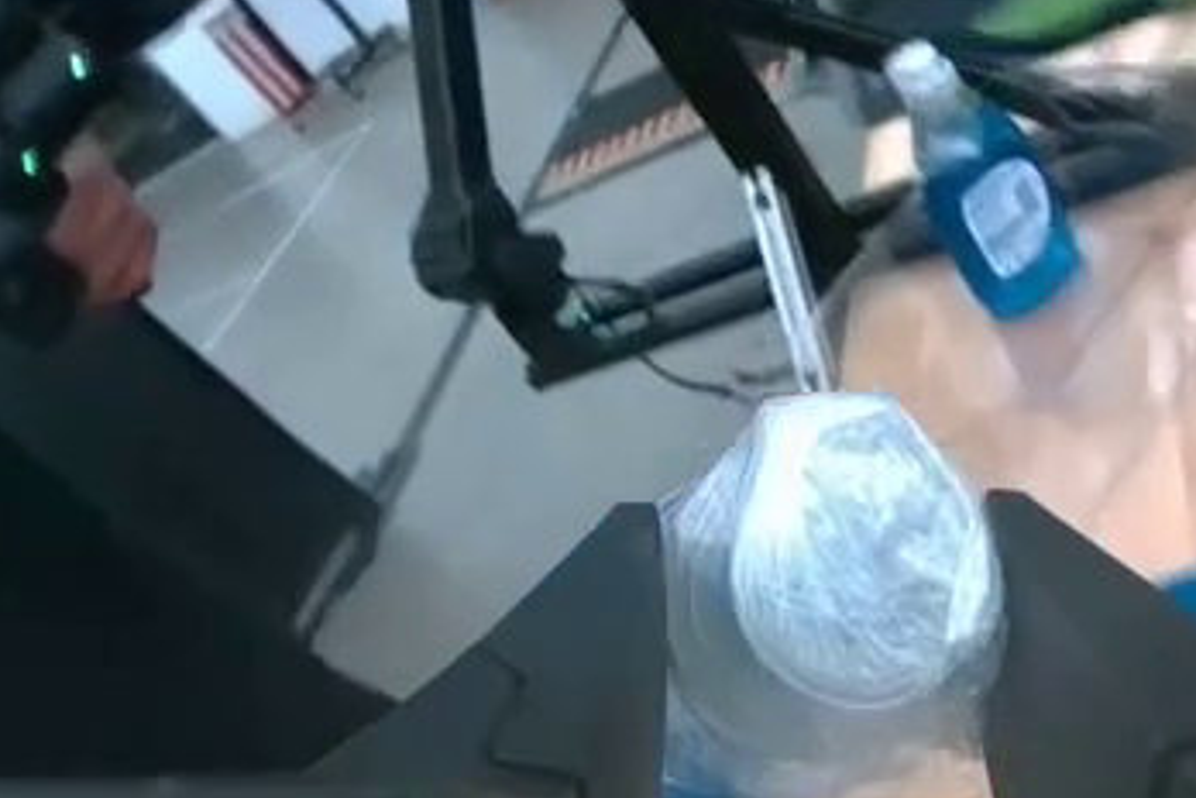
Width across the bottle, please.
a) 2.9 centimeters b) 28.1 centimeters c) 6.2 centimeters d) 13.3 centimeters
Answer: c)
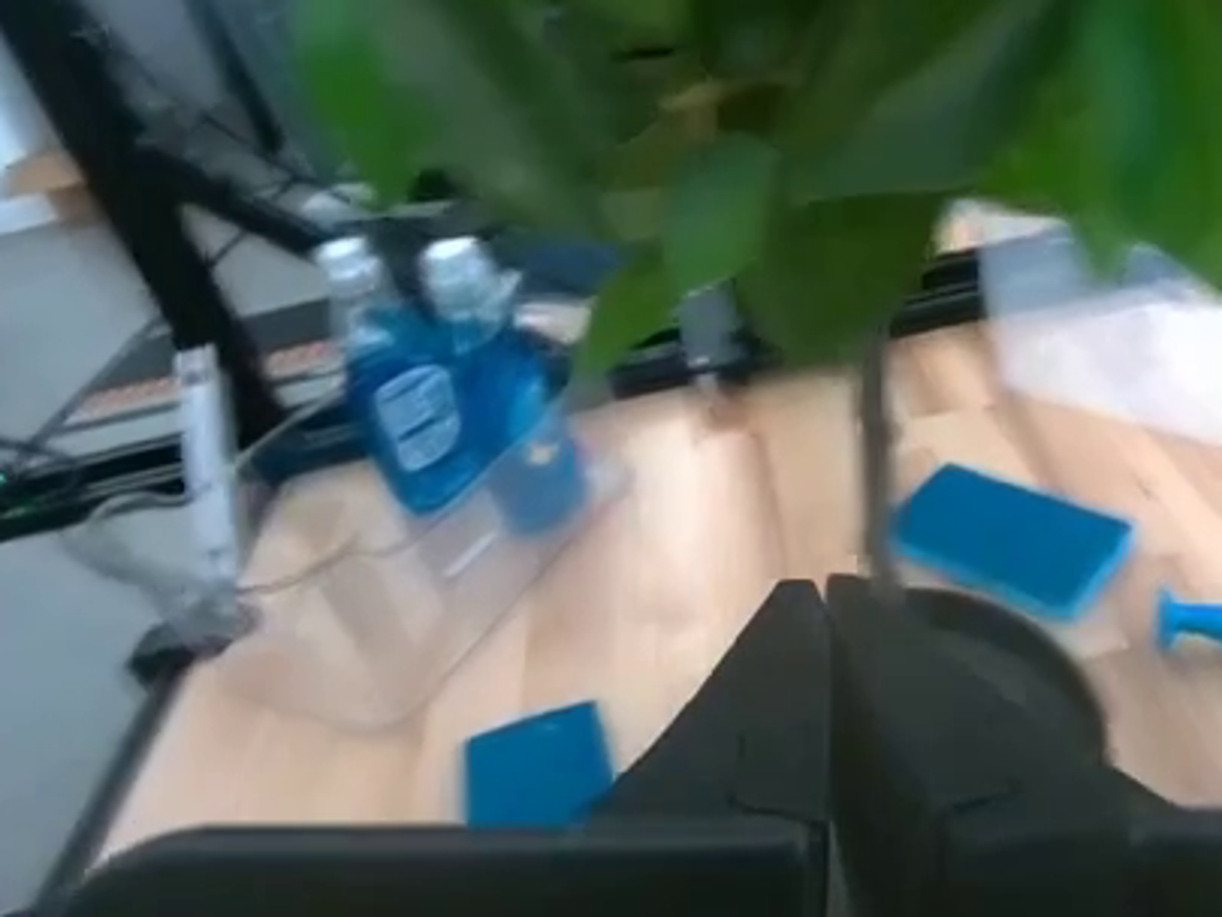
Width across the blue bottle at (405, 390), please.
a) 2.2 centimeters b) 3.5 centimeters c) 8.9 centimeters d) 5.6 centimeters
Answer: d)
